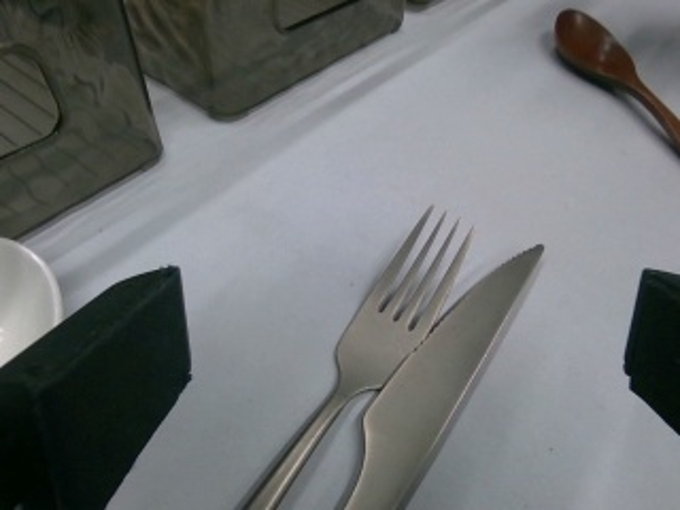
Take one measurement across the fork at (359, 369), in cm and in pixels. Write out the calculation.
Real size ≈ 1.8 cm
Opposite edges: (336, 354), (383, 386)
Size in the image = √((383 - 336)² + (386 - 354)²) = 57 px
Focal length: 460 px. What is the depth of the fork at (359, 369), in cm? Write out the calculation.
Depth = focal length · real size / size in the image = 460 · 1.8 / 57 = 14.5 cm
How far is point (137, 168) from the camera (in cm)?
18.3
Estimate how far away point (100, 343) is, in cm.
6.4
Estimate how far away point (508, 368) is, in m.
0.147
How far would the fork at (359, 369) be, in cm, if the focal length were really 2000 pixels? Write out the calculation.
Depth = focal length · real size / size in the image = 2000 · 1.8 / 57 = 63.2 cm
